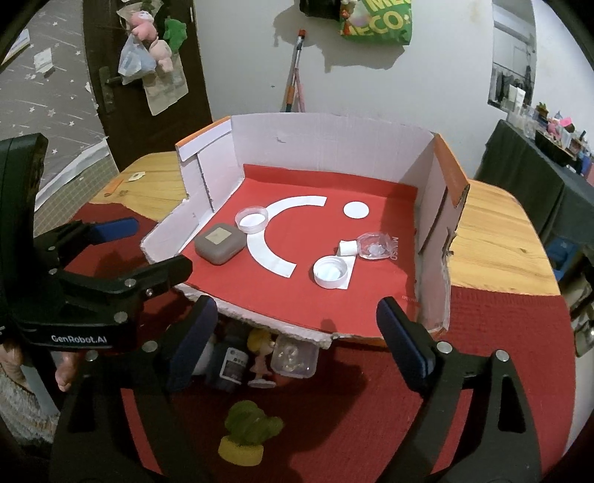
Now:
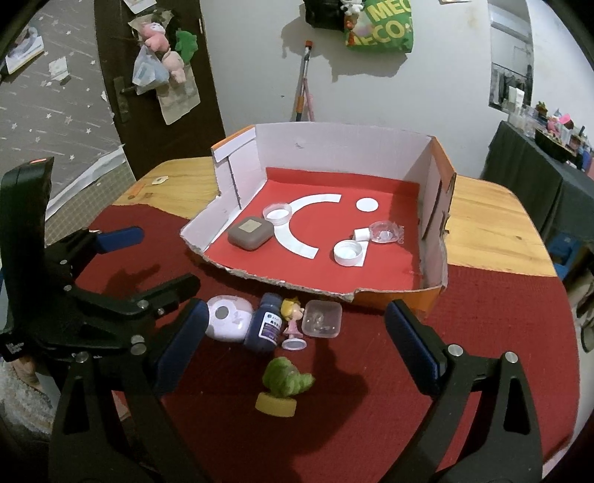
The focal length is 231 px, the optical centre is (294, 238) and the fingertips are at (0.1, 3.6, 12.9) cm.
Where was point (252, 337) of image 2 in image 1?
[213, 375]
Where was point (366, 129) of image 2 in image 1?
[359, 122]
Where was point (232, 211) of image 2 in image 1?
[203, 214]
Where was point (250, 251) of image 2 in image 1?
[218, 265]
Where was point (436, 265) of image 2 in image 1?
[437, 297]
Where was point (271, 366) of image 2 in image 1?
[234, 410]
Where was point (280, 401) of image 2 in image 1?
[245, 450]
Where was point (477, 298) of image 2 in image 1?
[478, 326]
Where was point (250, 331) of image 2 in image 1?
[211, 367]
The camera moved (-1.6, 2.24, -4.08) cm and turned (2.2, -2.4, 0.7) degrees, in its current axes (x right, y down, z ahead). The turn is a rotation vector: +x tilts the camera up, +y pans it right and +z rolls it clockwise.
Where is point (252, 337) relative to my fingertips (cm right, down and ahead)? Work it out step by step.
In image 1: (213, 375)
Lens distortion: too large to triangulate
Depth ≈ 17.2 cm
Right of the camera ≈ -3.4 cm
Down from the camera ≈ 8.0 cm
From the fingertips = (right, down, depth) − fingertips = (-3.4, 8.0, 17.2) − (0.1, 3.6, 12.9) = (-3.5, 4.4, 4.3) cm
Would the fingertips close on that exact spot? no
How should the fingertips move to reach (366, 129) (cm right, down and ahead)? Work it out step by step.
In image 1: (359, 122)
Lens distortion: too large to triangulate
Depth ≈ 28.1 cm
Right of the camera ≈ 10.0 cm
Down from the camera ≈ -14.9 cm
From the fingertips = (right, down, depth) − fingertips = (10.0, -14.9, 28.1) − (0.1, 3.6, 12.9) = (9.9, -18.5, 15.2) cm
Would the fingertips close on that exact spot? no
